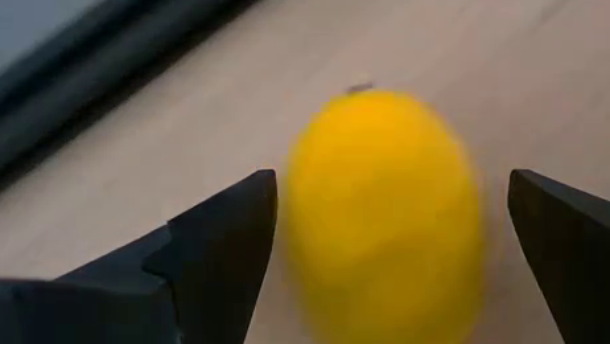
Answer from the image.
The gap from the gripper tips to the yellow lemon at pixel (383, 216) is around 0.6 cm.
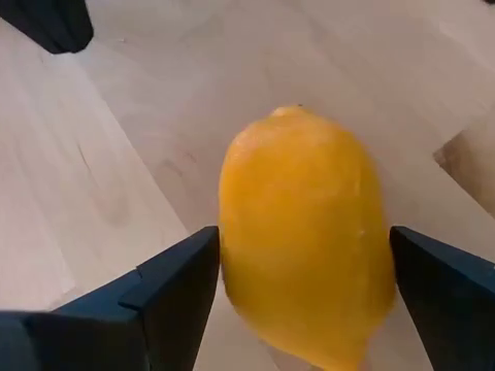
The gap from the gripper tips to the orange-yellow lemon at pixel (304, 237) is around 2.8 cm.
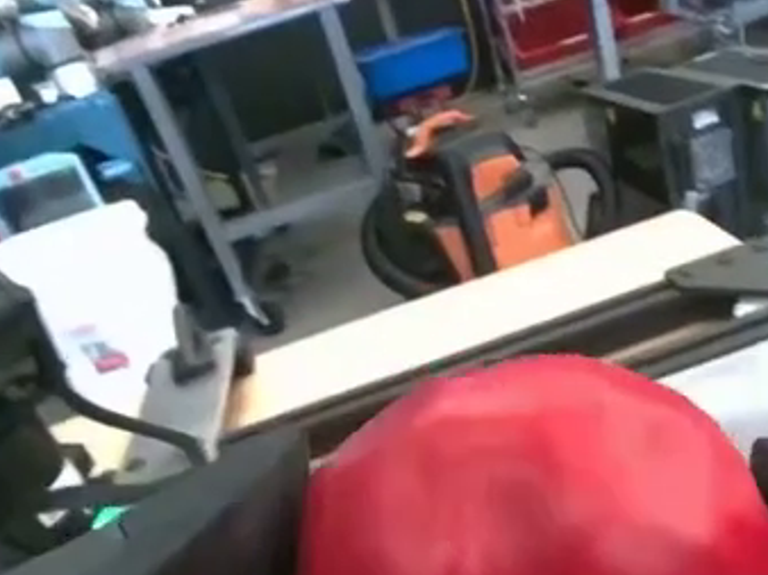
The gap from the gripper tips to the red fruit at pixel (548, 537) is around 3.1 cm.
